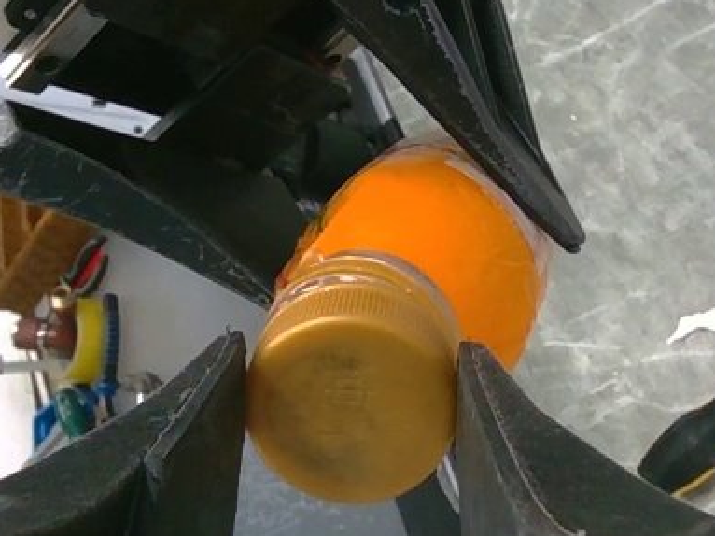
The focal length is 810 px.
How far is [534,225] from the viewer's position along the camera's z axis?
0.659 ft

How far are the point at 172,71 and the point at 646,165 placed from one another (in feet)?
1.051

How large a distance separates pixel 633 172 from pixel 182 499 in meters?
0.415

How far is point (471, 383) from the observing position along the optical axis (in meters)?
0.117

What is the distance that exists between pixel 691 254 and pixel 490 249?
28.3 cm

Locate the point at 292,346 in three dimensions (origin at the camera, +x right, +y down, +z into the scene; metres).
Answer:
(-0.011, 0.013, 0.138)

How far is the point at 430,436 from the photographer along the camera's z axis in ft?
0.462

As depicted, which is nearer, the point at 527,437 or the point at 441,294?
the point at 527,437

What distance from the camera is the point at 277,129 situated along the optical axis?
24.9 cm

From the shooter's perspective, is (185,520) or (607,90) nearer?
(185,520)

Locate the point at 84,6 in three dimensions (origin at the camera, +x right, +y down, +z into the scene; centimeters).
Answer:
(-5.8, -5.6, 17.4)

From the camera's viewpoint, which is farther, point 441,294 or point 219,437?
point 441,294

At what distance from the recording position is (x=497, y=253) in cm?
18.5

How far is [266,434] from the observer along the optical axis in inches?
5.60

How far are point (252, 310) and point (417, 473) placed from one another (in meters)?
0.575

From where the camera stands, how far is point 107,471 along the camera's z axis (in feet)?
0.280

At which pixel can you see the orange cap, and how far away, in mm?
[348,398], 139 mm

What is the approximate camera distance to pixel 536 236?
7.86 inches
